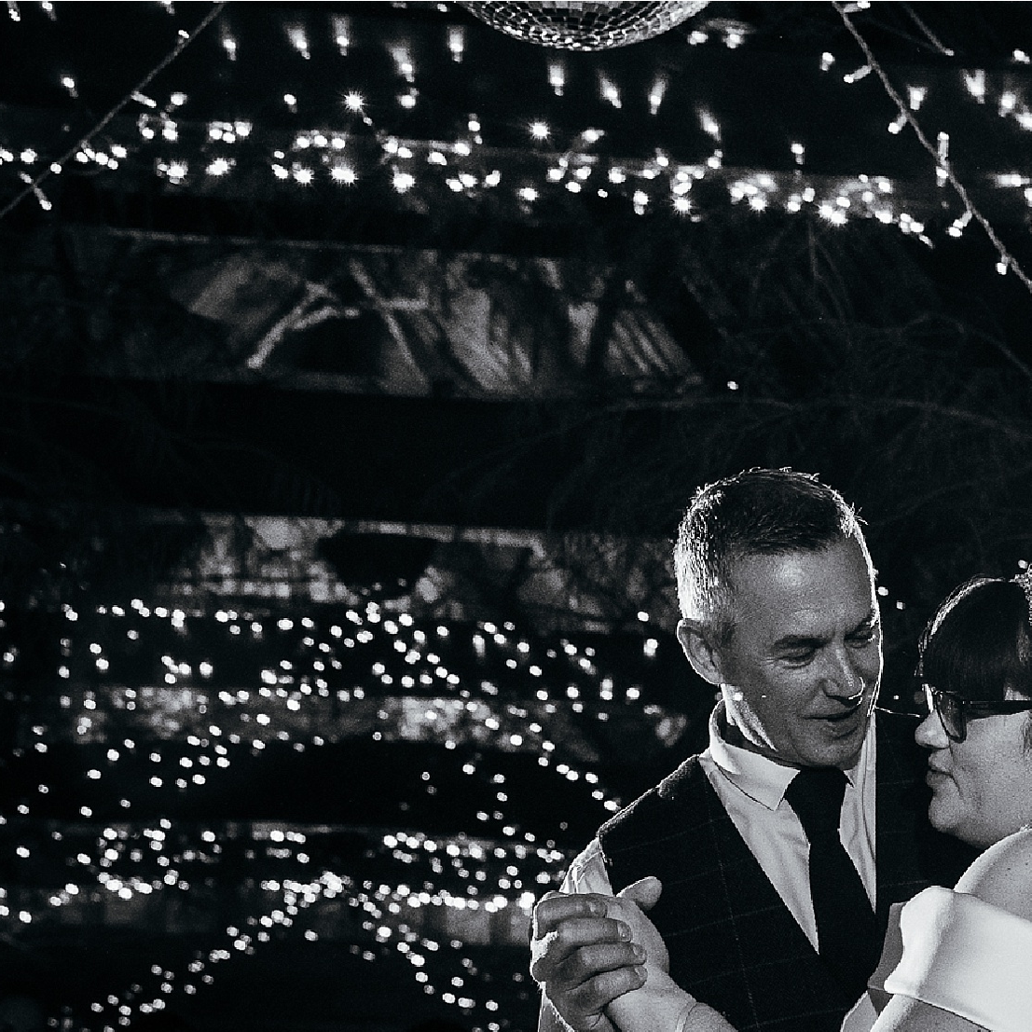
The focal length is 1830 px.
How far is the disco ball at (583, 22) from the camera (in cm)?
234.0
